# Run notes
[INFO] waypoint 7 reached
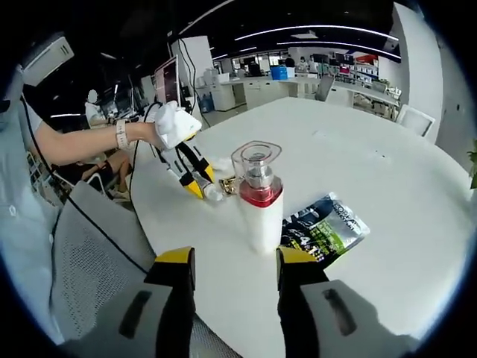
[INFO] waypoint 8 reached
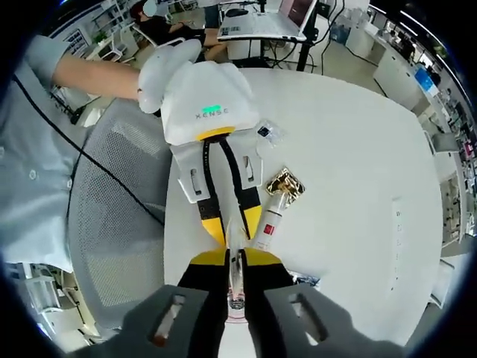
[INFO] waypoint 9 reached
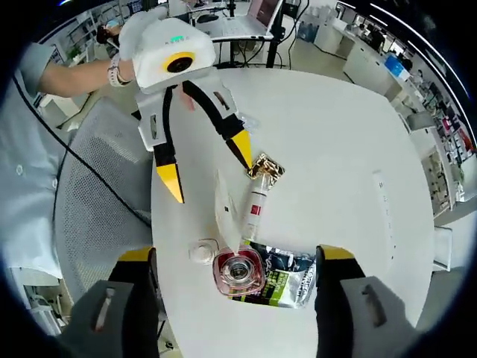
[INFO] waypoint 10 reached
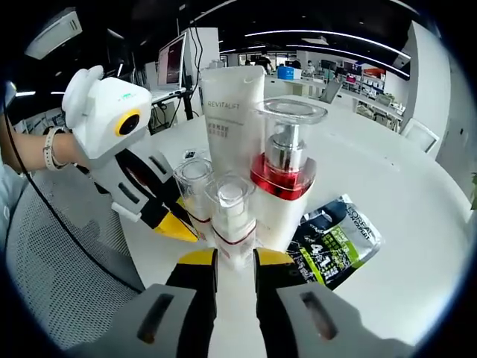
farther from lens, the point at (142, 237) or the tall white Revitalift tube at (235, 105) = The point at (142, 237)
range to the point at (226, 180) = 101 millimetres
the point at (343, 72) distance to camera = 3042 millimetres
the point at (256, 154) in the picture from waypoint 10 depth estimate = 102 millimetres
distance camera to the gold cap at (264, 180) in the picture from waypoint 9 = 286 millimetres
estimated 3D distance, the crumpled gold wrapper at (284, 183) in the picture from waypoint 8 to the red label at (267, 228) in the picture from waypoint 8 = 96 millimetres
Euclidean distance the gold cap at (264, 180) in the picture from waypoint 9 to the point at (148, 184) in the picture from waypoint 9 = 245 millimetres
